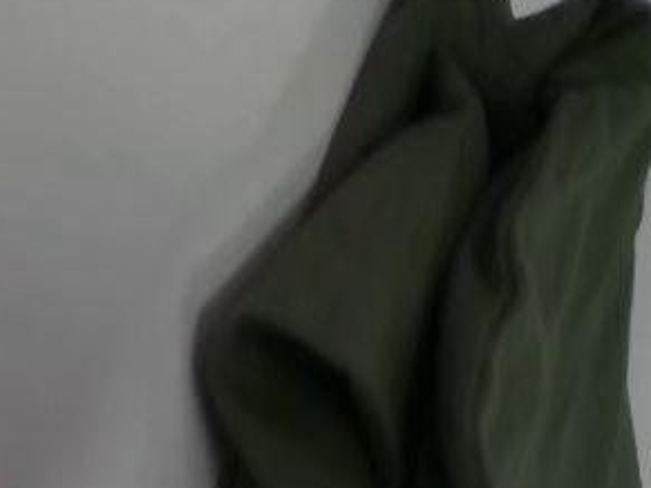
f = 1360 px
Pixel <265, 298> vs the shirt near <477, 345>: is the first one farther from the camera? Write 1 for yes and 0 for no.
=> 0
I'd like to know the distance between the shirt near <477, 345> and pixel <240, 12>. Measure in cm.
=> about 7 cm
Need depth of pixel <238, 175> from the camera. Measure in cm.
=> about 19 cm
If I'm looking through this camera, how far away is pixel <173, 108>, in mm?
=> about 170 mm
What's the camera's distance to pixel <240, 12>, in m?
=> about 0.19 m
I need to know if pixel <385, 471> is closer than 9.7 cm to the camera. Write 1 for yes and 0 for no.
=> 0
